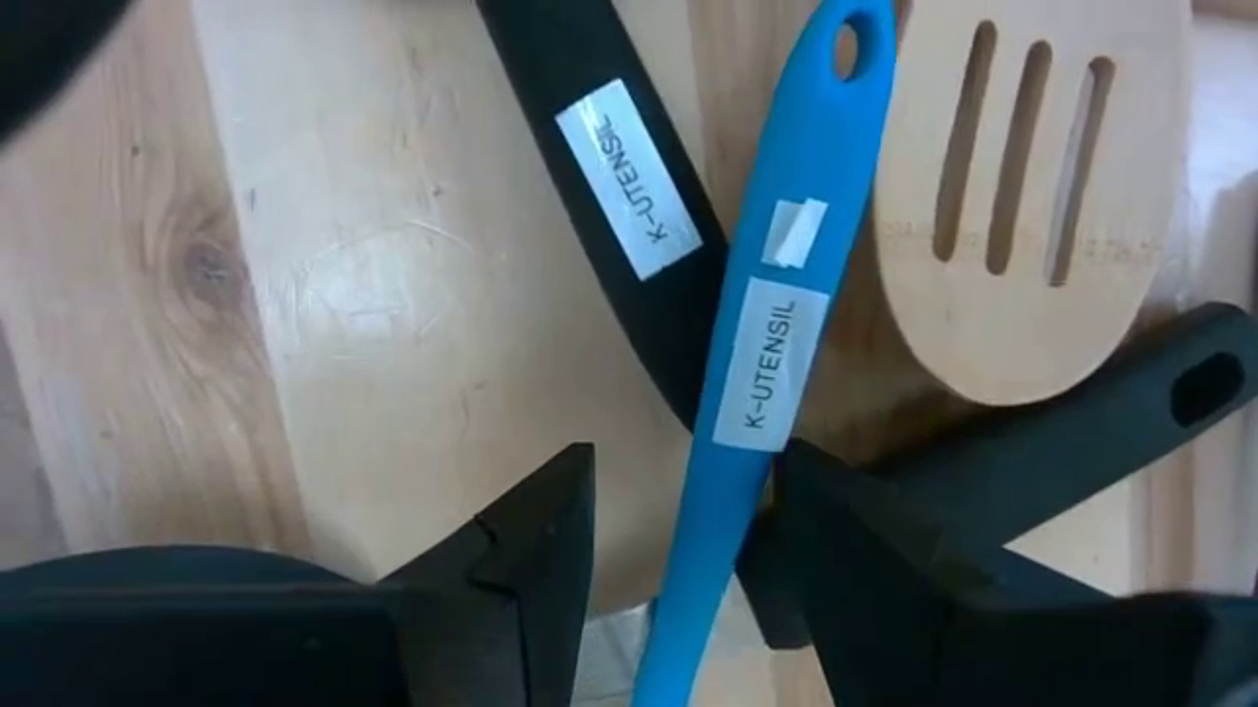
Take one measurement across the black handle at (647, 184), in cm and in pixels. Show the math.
Real span ≈ 2.1 cm
Opposite edges: (573, 219), (691, 165)
Apparent span = √((691 − 573)² + (219 − 165)²) = 130 px
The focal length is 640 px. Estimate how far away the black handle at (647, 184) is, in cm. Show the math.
Distance from the camera = focal length × real span ÷ apparent span = 640 × 2.1 ÷ 130 = 10.3 cm
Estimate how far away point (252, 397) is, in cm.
12.0
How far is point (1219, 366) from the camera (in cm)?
12.9
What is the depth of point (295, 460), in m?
0.12
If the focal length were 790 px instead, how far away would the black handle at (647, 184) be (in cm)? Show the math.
Distance from the camera = focal length × real span ÷ apparent span = 790 × 2.1 ÷ 130 = 12.8 cm
